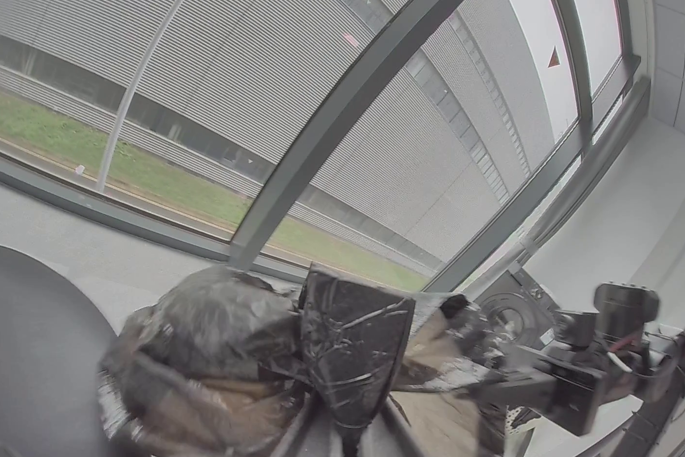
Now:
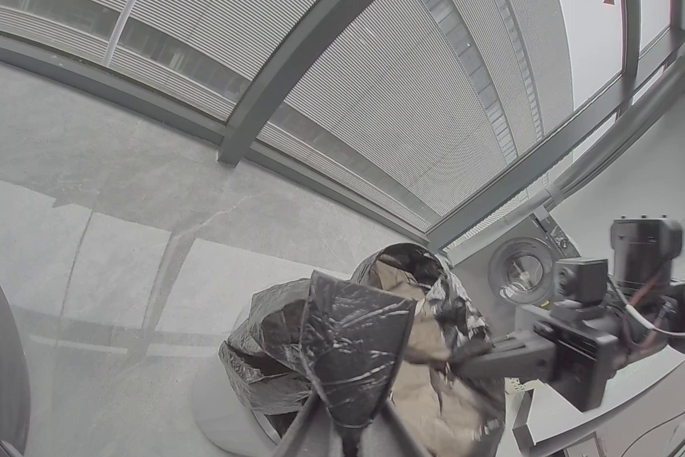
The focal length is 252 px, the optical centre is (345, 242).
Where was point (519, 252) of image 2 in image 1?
[500, 307]
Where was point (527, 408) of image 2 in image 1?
[523, 450]
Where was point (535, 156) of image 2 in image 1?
[505, 217]
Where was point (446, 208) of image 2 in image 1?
[428, 274]
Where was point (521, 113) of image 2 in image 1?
[483, 187]
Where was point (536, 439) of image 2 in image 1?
out of view
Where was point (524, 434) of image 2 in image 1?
out of view
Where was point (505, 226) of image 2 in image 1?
[486, 282]
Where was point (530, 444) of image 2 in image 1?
out of view
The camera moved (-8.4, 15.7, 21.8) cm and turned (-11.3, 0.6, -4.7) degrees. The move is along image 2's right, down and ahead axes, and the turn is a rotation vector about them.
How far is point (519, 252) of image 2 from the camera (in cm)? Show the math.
In image 1: (500, 307)
Lens distortion: too large to triangulate
Estimated depth ≈ 140.1 cm
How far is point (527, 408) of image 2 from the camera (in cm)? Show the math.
In image 1: (523, 450)
Lens distortion: too large to triangulate
Estimated depth ≈ 123.4 cm
